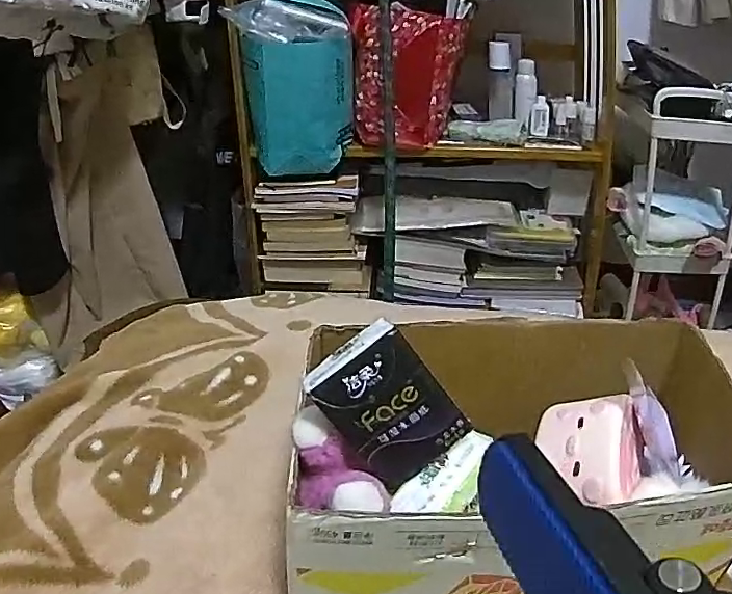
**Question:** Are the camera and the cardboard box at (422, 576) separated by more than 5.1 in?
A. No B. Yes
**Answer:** B

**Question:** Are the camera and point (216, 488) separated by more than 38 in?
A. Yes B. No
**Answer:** B

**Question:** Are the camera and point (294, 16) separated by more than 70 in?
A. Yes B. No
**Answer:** B

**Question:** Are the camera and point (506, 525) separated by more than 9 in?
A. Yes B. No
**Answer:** B

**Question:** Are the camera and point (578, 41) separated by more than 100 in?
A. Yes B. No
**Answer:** B

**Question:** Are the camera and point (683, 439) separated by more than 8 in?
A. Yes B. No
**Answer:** A

